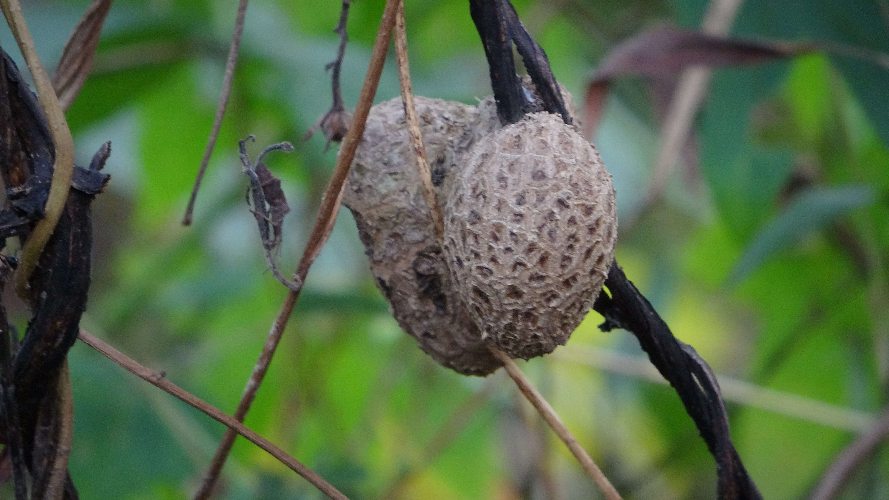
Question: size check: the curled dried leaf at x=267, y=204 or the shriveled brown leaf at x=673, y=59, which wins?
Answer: The shriveled brown leaf

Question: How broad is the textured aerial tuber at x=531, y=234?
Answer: 0.026 meters

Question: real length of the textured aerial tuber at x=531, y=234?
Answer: 0.037 meters

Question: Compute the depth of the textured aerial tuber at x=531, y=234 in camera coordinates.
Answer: 0.177 meters

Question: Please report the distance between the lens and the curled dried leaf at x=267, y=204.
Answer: 0.192 meters

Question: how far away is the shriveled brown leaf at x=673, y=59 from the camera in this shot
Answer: 0.269 meters

